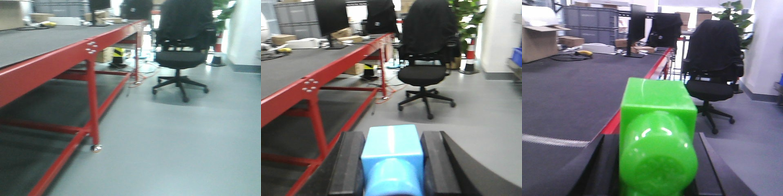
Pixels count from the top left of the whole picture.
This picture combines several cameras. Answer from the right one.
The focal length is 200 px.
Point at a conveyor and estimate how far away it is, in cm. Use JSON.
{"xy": [563, 89], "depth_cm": 100.5}
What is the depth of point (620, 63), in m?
1.633
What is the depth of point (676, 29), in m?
2.665
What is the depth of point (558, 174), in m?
0.080
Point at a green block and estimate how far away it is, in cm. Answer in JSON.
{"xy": [658, 135], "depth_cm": 7.7}
